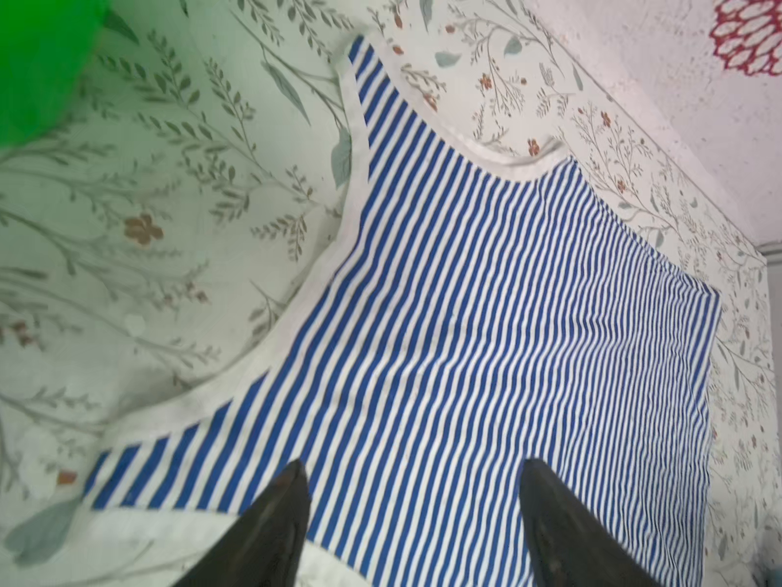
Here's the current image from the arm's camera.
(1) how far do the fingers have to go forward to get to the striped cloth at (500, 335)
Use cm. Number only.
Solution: 15.0
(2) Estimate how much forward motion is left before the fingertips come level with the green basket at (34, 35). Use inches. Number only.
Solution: 3.4
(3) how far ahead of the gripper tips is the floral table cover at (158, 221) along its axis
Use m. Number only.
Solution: 0.097
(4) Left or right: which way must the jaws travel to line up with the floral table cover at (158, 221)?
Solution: left
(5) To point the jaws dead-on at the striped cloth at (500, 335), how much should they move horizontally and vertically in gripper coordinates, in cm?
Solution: right: 6.3; down: 5.5
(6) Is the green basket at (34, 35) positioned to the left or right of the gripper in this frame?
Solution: left
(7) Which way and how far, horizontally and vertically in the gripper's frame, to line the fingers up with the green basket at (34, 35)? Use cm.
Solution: left: 14.0; up: 11.3
